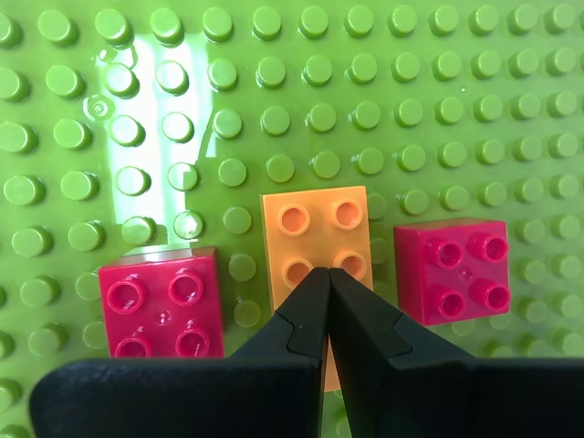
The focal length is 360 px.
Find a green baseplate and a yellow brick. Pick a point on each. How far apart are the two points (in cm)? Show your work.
Green baseplate: pixel (411, 90), depth ≈ 11.9 cm
Yellow brick: pixel (315, 227), depth ≈ 10.7 cm
Difference across the image ≈ 5.5 cm
Depth difference = 11.9 - 10.7 = 1.2 cm
Distance = √(difference across the image² + depth difference²) = √(5.5² + 1.2²) = 5.6 cm
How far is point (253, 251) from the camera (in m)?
0.12
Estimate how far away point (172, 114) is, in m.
0.11
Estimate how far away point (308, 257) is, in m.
0.11
